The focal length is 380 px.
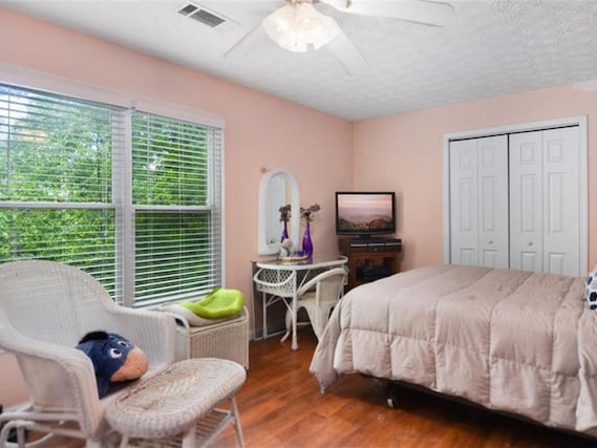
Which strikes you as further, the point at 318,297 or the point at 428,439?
the point at 318,297

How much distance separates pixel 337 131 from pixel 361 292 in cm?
278

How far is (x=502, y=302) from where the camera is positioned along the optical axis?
2.09 m

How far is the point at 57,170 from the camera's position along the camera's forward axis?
245 cm

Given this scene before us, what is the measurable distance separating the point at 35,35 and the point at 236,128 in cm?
161

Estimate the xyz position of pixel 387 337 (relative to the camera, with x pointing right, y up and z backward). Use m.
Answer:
(0.54, -0.68, -2.26)

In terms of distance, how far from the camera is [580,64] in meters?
3.02

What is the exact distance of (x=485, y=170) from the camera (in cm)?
403

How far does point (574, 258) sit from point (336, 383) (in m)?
2.60

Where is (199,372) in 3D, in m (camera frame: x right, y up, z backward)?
(-0.47, -0.71, -1.80)

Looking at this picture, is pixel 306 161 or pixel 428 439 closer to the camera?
pixel 428 439

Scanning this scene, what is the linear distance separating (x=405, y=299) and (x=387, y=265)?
7.16 feet

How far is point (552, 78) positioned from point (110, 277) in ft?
13.2

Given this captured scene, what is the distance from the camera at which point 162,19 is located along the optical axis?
2366mm

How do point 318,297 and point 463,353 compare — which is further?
point 318,297

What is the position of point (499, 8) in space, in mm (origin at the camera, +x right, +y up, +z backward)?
(1193, 1272, -2232)

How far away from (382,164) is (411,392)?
2918 mm

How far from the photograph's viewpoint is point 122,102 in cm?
271

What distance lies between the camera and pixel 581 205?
11.4ft

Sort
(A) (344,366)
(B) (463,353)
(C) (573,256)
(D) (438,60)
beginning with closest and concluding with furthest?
(B) (463,353)
(A) (344,366)
(D) (438,60)
(C) (573,256)

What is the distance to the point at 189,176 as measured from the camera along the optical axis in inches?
126

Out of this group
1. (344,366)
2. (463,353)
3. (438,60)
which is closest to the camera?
(463,353)

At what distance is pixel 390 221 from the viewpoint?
14.9 ft
